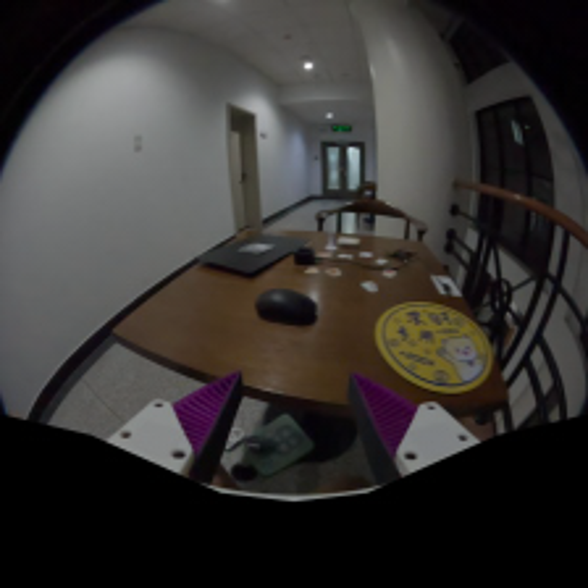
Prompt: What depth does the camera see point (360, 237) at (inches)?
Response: 27.0

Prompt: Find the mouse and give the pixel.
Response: (287, 305)

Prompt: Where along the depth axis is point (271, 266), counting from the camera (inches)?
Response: 20.0

